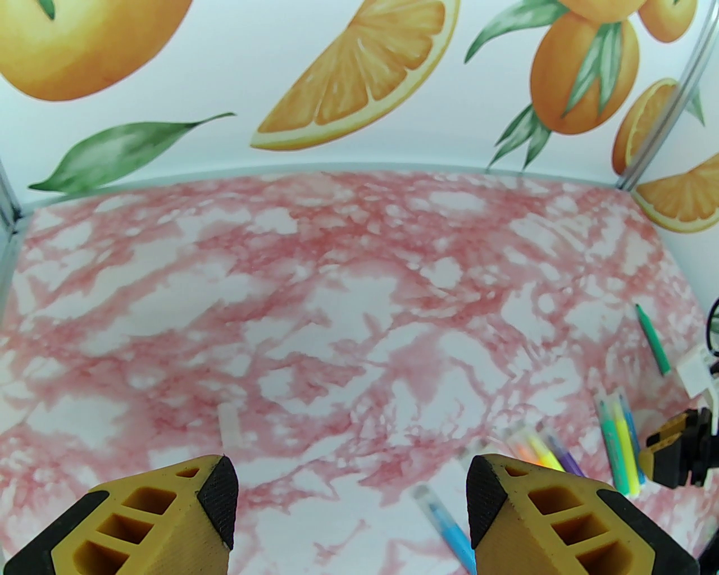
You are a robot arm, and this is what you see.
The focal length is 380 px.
what is distance of the spot at (614, 159) to the camera
A. 1137 mm B. 2086 mm C. 619 mm
Answer: C
Give me the depth of the spot at (322, 373).
A. 175 mm B. 315 mm
Answer: B
what is distance of the spot at (347, 28) to the camera
A. 1416 mm B. 699 mm C. 345 mm D. 2871 mm
Answer: C
Where along the depth axis is the spot at (414, 87), counting from the camera?
A. 198 mm B. 430 mm
Answer: B
Compare the depth of the spot at (465, 505) and the spot at (496, 164). Which is farther?
A. the spot at (465, 505) B. the spot at (496, 164)
Answer: B
At what distance from the camera does the spot at (404, 418) appear?
A. 2055 mm B. 304 mm C. 575 mm D. 1087 mm
Answer: B
